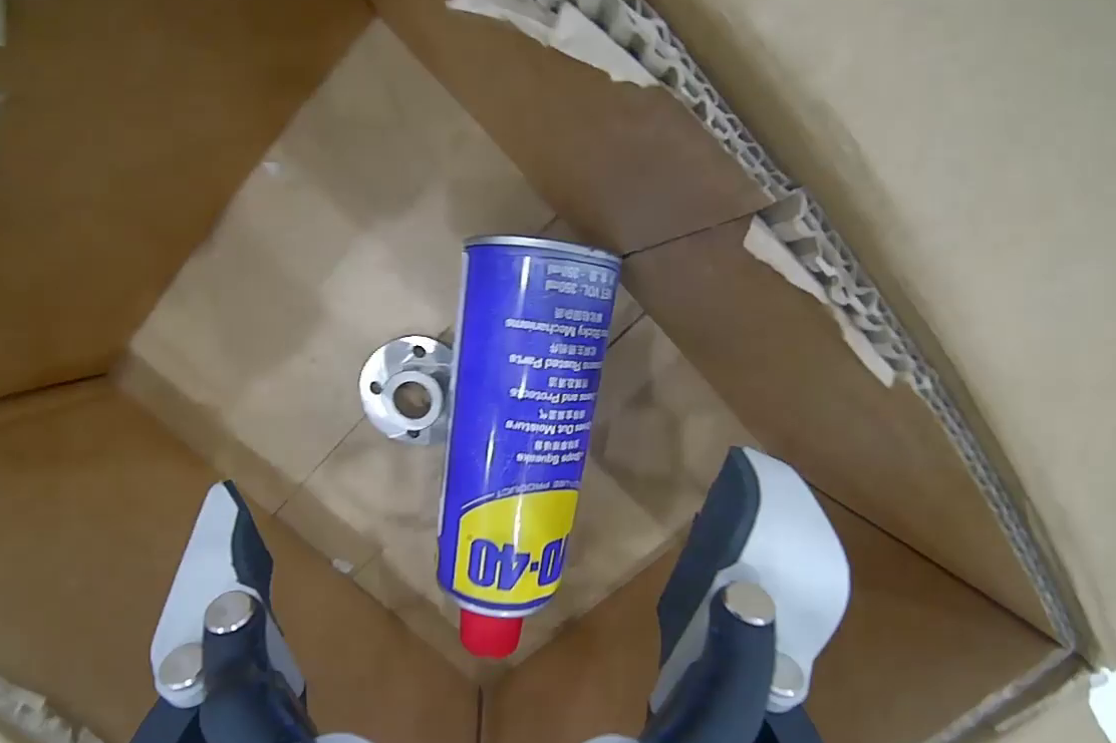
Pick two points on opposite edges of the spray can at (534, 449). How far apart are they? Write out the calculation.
Physical size ≈ 6.0 cm
Opposite edges: (448, 439), (585, 456)
Size in pixels = √((585 − 448)² + (456 − 439)²) = 138 px
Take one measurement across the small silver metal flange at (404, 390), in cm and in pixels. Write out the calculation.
Physical size ≈ 5.6 cm
Opposite edges: (403, 442), (407, 334)
Size in pixels = √((407 − 403)² + (442 − 334)²) = 108 px
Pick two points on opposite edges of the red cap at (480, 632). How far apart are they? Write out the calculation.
Physical size ≈ 2.9 cm
Opposite edges: (460, 629), (518, 640)
Size in pixels = √((518 − 460)² + (640 − 629)²) = 59 px
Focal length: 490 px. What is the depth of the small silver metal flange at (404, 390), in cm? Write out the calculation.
Distance = focal length × physical size ÷ size in pixels = 490 × 5.6 ÷ 108 = 25.4 cm
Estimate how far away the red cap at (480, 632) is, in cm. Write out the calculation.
Distance = focal length × physical size ÷ size in pixels = 490 × 2.9 ÷ 59 = 24.1 cm
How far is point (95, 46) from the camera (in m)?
0.113
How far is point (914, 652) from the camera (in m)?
0.150
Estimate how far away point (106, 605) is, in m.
0.176
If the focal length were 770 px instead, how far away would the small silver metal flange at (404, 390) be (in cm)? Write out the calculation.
Distance = focal length × physical size ÷ size in pixels = 770 × 5.6 ÷ 108 = 39.9 cm
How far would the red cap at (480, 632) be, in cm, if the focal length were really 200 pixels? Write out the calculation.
Distance = focal length × physical size ÷ size in pixels = 200 × 2.9 ÷ 59 = 9.8 cm
